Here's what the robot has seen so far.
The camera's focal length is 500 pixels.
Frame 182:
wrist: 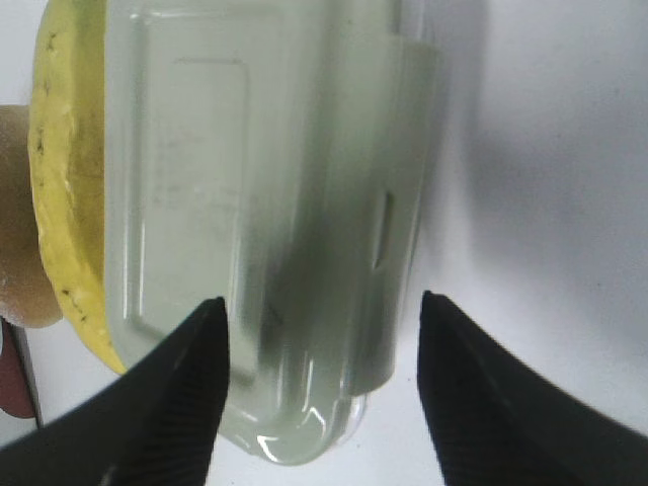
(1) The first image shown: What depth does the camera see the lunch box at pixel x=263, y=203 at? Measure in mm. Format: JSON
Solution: {"result_mm": 129}
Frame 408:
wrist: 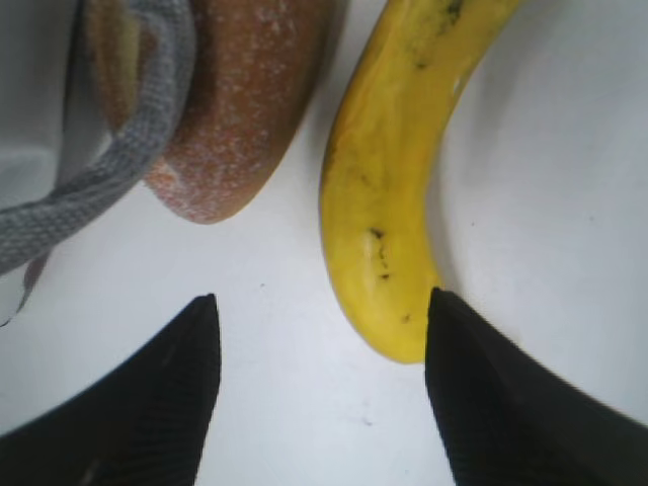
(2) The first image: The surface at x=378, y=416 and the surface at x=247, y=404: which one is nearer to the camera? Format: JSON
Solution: {"result": "surface at x=247, y=404"}
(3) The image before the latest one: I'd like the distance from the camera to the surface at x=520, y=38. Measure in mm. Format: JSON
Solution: {"result_mm": 148}
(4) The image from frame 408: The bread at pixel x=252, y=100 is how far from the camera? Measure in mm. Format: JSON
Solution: {"result_mm": 145}
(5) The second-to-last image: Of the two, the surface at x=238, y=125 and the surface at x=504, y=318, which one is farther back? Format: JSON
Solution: {"result": "surface at x=504, y=318"}
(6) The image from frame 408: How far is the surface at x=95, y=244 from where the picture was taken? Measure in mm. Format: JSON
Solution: {"result_mm": 236}
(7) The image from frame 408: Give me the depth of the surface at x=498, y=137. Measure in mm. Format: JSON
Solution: {"result_mm": 187}
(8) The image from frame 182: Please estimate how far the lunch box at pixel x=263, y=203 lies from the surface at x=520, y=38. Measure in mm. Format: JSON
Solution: {"result_mm": 90}
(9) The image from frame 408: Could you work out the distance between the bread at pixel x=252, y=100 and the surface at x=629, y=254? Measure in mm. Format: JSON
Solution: {"result_mm": 148}
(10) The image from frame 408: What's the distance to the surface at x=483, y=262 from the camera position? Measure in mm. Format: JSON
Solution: {"result_mm": 198}
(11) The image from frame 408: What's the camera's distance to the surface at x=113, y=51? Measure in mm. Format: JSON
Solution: {"result_mm": 151}
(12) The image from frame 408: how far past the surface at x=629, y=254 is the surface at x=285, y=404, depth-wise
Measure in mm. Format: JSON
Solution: {"result_mm": 45}
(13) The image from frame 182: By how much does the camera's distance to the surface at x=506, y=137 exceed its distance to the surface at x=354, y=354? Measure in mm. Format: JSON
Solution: {"result_mm": 21}
